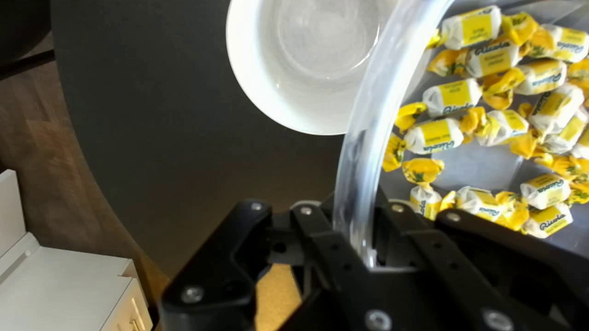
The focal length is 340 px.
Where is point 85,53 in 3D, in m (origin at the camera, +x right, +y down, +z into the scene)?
(-0.244, -0.131, 0.391)

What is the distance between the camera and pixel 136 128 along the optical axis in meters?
0.441

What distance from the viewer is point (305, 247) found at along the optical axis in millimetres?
109

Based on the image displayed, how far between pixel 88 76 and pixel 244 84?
23.1 cm

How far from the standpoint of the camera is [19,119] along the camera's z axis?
131.1 cm

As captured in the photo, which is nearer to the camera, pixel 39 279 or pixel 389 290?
pixel 389 290

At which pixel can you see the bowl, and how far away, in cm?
[294, 108], 32.9 cm

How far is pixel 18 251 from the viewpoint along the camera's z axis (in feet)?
5.078

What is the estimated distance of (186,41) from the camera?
0.365 metres

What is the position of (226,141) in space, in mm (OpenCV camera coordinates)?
(-89, -32, 432)

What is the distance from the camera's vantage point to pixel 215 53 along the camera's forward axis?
0.368m

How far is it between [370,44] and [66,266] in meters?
1.866

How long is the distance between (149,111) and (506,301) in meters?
0.428

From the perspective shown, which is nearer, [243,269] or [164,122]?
[243,269]

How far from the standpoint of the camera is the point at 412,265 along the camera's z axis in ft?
0.342

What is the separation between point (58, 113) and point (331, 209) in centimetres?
147.1

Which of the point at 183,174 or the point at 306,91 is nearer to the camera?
the point at 306,91

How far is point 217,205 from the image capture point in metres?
0.499
